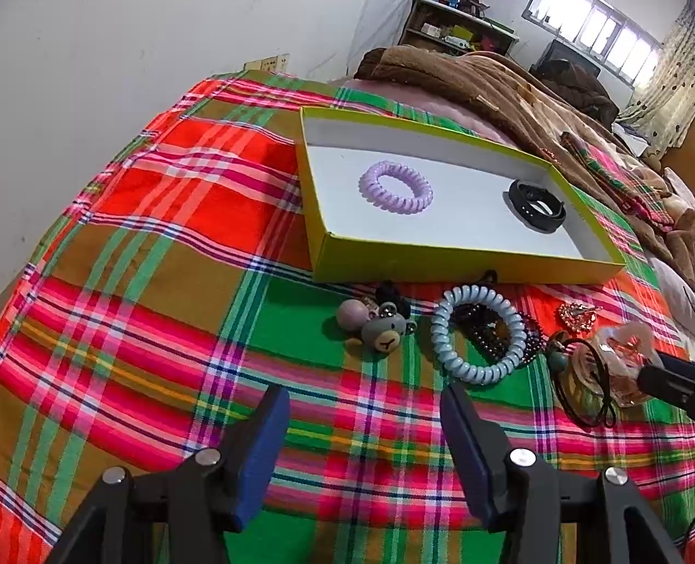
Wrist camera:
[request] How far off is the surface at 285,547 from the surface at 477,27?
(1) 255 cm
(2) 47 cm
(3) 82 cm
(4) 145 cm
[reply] 1
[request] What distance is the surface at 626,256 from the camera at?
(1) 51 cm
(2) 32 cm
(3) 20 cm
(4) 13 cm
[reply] 2
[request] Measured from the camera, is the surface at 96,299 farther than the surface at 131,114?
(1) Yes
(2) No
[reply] 2
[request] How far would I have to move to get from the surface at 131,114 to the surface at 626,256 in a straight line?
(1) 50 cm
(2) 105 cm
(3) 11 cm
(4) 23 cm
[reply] 2
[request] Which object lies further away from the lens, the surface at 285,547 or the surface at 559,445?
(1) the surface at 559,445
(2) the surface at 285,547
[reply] 1
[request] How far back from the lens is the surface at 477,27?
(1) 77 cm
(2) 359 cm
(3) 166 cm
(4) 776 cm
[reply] 3
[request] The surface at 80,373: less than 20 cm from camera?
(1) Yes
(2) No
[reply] 1
